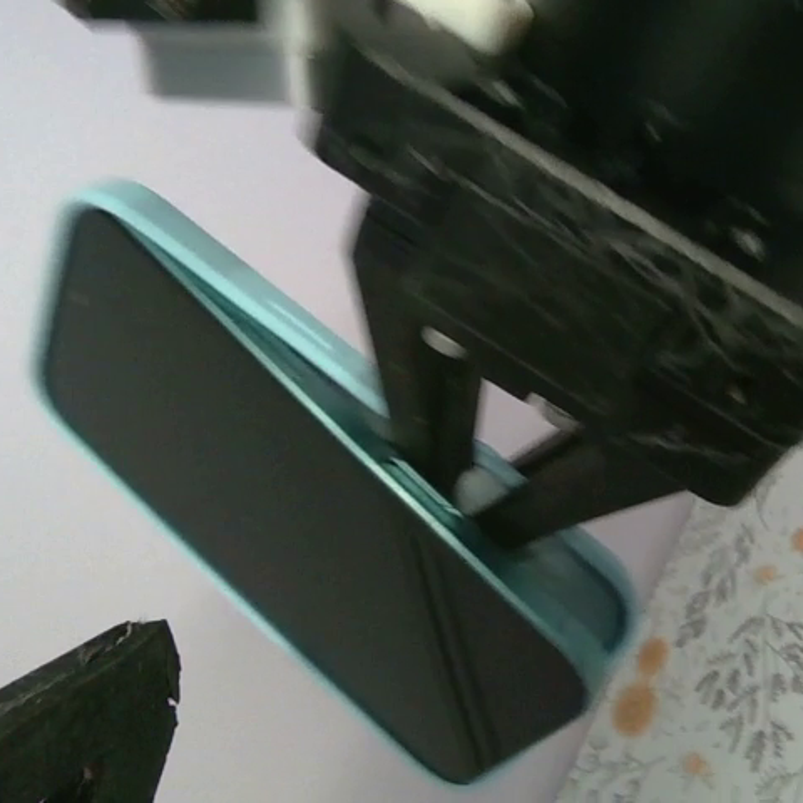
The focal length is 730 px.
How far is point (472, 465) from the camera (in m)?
0.151
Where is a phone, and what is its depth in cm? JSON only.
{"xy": [275, 485], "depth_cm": 15.4}
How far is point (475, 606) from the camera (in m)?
0.141
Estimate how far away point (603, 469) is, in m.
0.118
